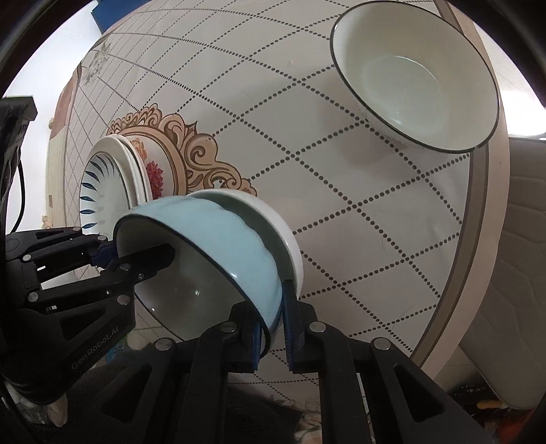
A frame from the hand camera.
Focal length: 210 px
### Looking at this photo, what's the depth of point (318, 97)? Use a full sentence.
Point (318, 97) is at a depth of 14.6 centimeters.

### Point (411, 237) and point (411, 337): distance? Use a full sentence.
Measured point to point, point (411, 237) and point (411, 337) are 10.7 centimeters apart.

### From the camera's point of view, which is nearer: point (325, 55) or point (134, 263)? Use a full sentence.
Of point (325, 55) and point (134, 263), the camera is closer to point (134, 263).

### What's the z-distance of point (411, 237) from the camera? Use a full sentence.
The scene depth at point (411, 237) is 14.5 centimeters.

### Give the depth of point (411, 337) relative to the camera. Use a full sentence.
From the lens, point (411, 337) is about 15.8 centimeters away.

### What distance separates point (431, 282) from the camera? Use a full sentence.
From the viewpoint of this photo, point (431, 282) is 14.4 centimeters away.

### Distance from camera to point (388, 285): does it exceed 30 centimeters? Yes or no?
No

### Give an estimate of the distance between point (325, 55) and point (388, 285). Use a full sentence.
A string stretched from point (325, 55) to point (388, 285) would measure 21.1 centimeters.

